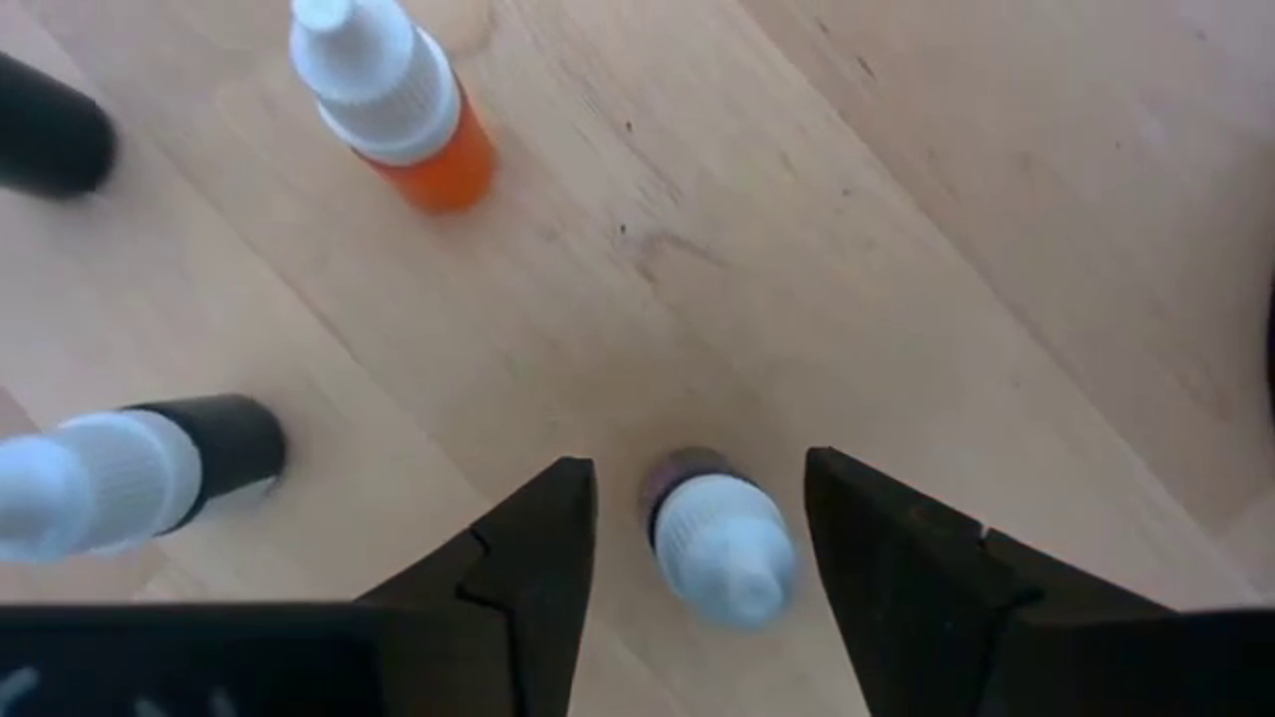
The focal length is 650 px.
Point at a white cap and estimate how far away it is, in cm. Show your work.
Pixel: (724, 544)
Edge pixels: (690, 479), (762, 624)
Apparent size = sqrt((762 - 690)^2 + (624 - 479)^2) = 162 px
Physical size: about 2.0 cm
Depth = focal length * physical size / apparent size = 650 * 2.0 / 162 = 8.0 cm
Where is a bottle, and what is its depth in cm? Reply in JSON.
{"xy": [373, 68], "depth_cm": 7.2}
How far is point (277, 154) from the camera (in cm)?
11.4
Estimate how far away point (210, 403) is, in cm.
10.3
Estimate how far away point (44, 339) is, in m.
0.111
